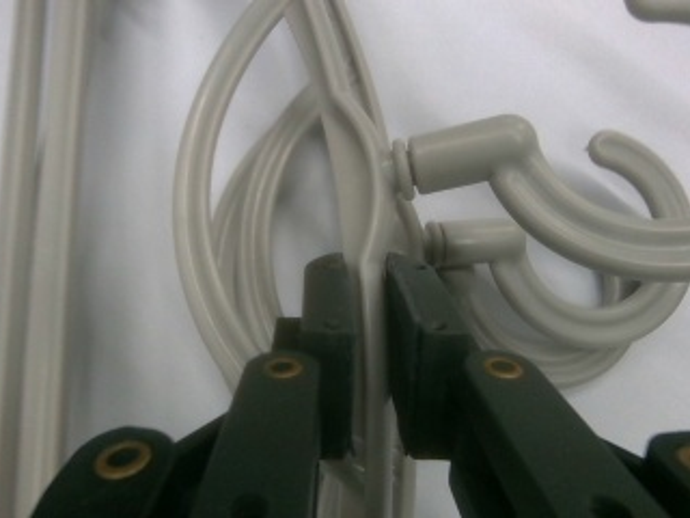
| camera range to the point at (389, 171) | 3.8 inches |
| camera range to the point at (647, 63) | 6.9 inches |
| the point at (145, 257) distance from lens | 6.0 inches |
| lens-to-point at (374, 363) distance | 3.5 inches |
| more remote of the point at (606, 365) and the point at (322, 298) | the point at (606, 365) |
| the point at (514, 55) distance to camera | 6.9 inches |
